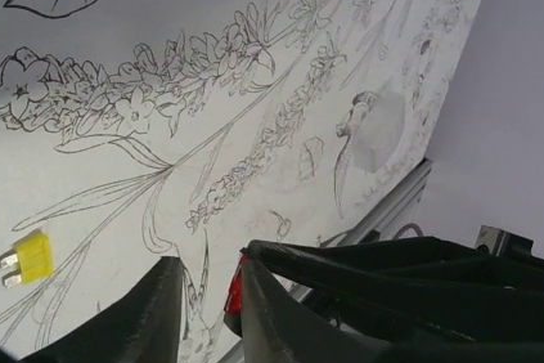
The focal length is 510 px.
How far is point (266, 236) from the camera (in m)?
0.371
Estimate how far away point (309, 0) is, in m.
0.273
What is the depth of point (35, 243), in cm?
18.7
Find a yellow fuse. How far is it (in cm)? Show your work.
Location: (31, 258)
Edges: (2, 267), (51, 251)
Apparent span = √((51 − 2)² + (267 − 251)²) = 52 px
Physical span ≈ 1.8 cm
Distance from the camera = focal length × physical span / apparent span = 510 × 1.8 / 52 = 17.7 cm
